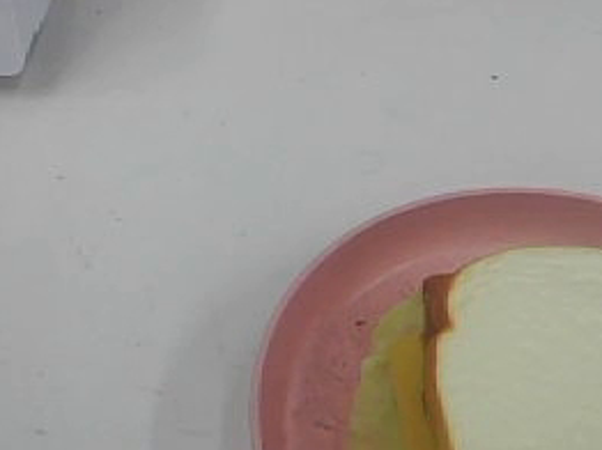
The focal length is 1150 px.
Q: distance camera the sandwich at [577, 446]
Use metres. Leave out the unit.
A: 0.354
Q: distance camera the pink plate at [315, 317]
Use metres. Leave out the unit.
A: 0.430
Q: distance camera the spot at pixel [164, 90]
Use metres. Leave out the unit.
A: 0.541
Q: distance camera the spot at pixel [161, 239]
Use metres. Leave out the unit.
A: 0.475
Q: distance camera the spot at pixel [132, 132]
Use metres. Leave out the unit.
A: 0.520
